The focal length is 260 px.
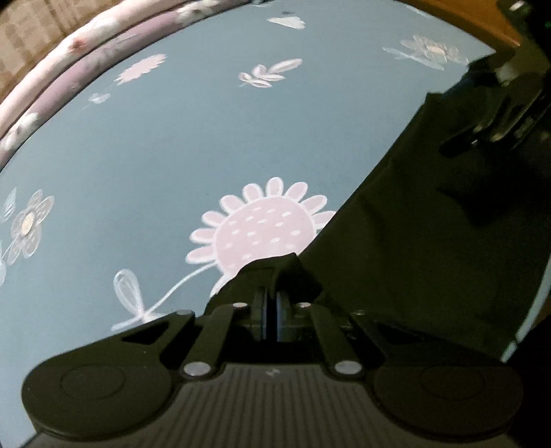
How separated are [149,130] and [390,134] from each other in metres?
0.359

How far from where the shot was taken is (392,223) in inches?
8.71

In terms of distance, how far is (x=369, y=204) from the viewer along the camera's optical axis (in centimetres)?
23.0

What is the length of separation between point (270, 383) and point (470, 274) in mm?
232

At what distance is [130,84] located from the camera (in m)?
0.470

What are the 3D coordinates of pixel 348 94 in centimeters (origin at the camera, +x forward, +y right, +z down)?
(32.4, 11.0, -20.1)

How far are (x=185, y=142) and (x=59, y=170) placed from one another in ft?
1.064

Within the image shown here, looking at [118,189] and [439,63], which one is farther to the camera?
[439,63]

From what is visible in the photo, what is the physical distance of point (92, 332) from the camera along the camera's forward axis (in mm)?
223

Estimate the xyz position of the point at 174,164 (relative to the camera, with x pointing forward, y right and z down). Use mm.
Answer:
(310, -129, -88)

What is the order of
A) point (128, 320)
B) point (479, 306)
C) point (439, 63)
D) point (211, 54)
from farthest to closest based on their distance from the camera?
1. point (211, 54)
2. point (439, 63)
3. point (128, 320)
4. point (479, 306)

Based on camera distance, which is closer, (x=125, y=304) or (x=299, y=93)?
(x=125, y=304)

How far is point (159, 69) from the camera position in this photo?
472 millimetres

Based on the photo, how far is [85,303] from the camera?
0.241 meters

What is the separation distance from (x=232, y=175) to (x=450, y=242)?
0.807 ft

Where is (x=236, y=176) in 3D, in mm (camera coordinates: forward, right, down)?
(285, -41, -63)

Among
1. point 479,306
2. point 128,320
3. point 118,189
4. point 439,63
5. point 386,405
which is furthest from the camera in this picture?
point 439,63

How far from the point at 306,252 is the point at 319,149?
0.439ft

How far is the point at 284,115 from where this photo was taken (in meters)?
0.319

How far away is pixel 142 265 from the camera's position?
0.824 feet

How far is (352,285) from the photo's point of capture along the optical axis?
205 millimetres

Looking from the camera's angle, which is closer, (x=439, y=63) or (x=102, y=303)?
(x=102, y=303)

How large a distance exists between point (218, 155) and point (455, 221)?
28.3 cm
